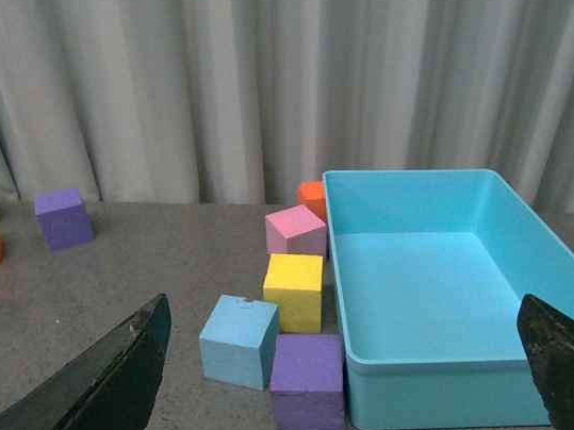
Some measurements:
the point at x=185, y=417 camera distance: 386 millimeters.
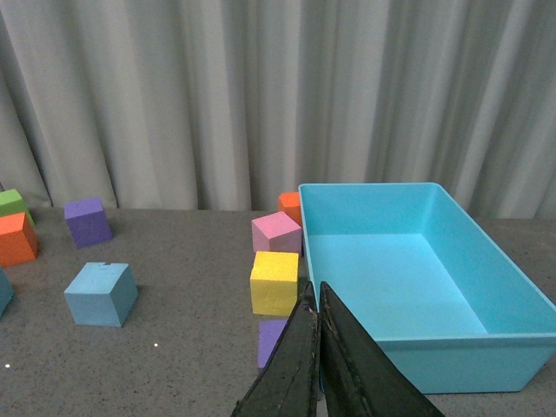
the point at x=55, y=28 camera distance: 551 millimeters.
